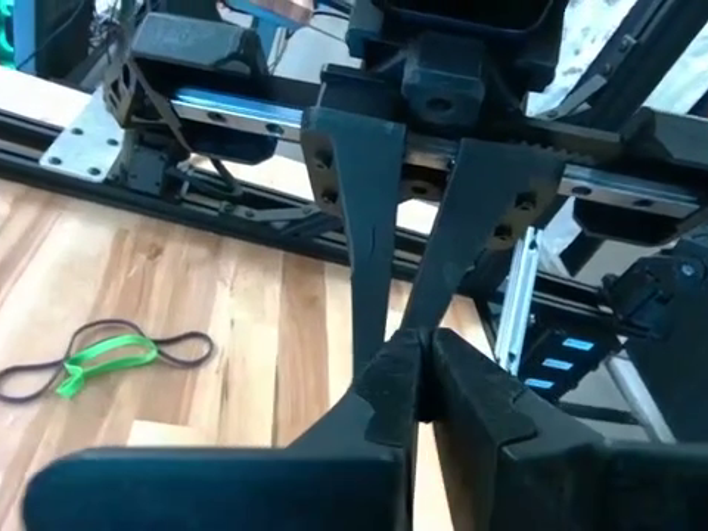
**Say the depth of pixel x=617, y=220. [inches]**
6.6 in

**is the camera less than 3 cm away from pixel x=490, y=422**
no

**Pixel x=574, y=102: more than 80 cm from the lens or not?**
no

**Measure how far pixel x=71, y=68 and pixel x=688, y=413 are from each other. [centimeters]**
270.7 cm

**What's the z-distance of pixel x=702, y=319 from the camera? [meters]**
1.816 m

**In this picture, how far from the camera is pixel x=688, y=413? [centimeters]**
178.4 cm

